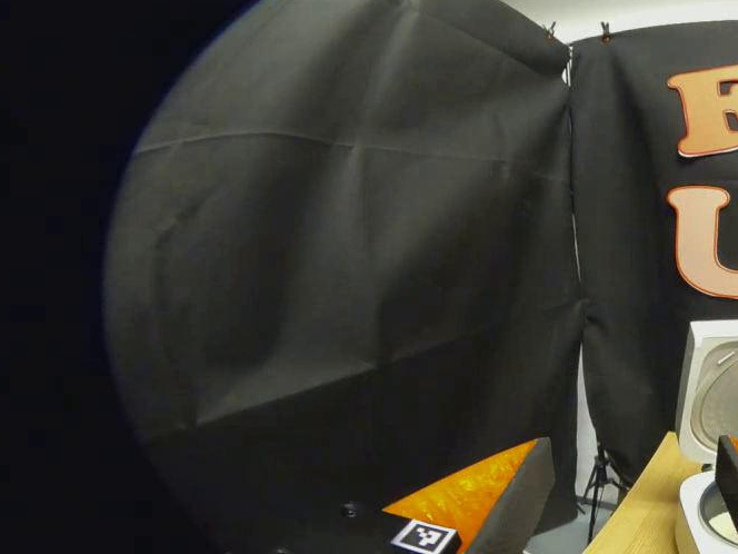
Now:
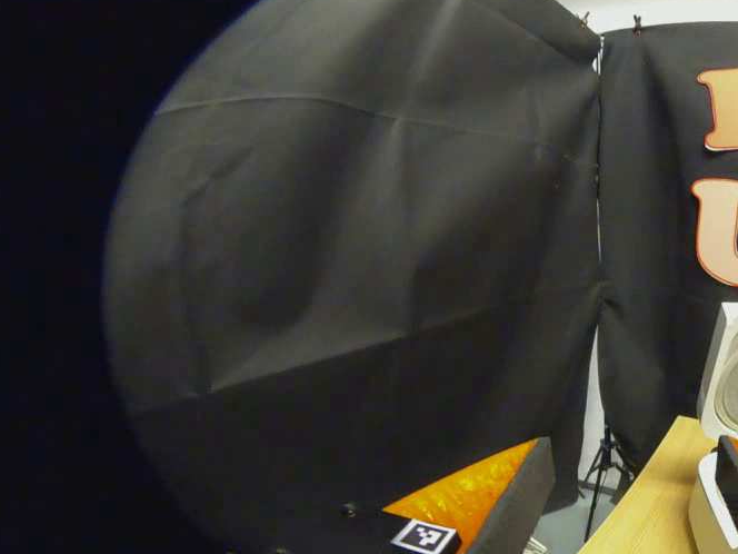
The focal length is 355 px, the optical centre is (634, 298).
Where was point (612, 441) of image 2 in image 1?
[606, 457]
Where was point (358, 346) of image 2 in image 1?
[333, 378]
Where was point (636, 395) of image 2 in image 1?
[626, 411]
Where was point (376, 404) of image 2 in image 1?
[356, 434]
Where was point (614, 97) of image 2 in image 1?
[584, 108]
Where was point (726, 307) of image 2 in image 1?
[695, 327]
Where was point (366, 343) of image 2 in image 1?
[340, 374]
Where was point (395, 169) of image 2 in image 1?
[356, 198]
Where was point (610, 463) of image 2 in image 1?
[606, 479]
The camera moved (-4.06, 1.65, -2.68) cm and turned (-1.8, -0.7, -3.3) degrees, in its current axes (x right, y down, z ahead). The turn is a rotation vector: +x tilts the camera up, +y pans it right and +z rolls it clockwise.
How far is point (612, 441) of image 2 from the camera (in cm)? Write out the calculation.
Match in image 1: (606, 457)
Lens distortion: too large to triangulate
Depth: about 123.1 cm
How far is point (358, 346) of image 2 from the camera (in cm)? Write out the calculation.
Match in image 1: (333, 378)
Lens distortion: too large to triangulate
Depth: about 42.9 cm
